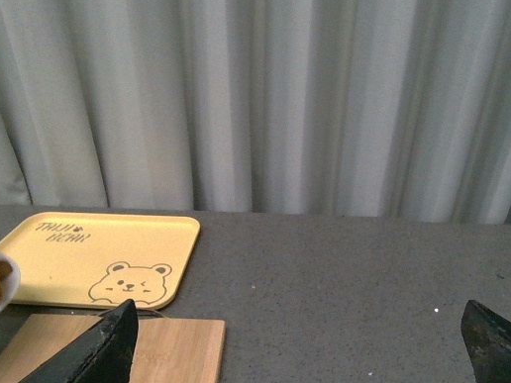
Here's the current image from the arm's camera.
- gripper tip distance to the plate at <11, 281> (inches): 16
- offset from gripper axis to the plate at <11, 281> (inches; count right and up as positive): (-10, -7)
